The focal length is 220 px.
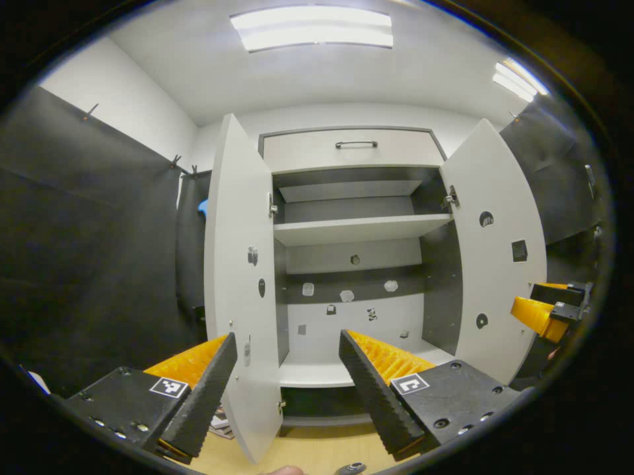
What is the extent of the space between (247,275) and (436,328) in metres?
0.60

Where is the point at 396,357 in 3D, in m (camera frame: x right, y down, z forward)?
(0.049, 0.077, 0.097)

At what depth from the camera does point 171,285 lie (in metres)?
0.80

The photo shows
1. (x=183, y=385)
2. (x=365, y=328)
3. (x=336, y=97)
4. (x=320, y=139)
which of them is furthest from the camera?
(x=336, y=97)

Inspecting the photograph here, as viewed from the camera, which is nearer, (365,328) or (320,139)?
(320,139)

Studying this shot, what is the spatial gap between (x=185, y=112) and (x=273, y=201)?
1.91m

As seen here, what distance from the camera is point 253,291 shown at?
0.30 metres

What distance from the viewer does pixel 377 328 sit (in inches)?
25.46

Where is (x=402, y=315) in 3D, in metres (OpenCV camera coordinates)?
(0.308, 0.302, 0.653)

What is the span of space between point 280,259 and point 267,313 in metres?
0.23

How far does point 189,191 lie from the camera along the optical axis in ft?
3.15

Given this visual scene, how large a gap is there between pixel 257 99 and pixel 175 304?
203.5 cm

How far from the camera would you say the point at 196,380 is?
0.07 metres

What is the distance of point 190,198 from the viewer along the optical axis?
0.95 meters

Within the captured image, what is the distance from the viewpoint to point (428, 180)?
0.58 metres

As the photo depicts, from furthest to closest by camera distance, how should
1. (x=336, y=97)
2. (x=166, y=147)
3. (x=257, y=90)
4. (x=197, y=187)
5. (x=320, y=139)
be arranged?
1. (x=336, y=97)
2. (x=257, y=90)
3. (x=166, y=147)
4. (x=197, y=187)
5. (x=320, y=139)

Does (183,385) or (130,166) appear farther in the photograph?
(130,166)

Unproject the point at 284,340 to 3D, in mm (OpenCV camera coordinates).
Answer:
(-86, 346, 553)

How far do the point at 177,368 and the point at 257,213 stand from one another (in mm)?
318

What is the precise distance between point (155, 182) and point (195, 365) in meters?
1.07

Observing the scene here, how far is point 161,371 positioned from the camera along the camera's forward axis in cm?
6.6

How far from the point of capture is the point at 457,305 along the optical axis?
0.44 meters
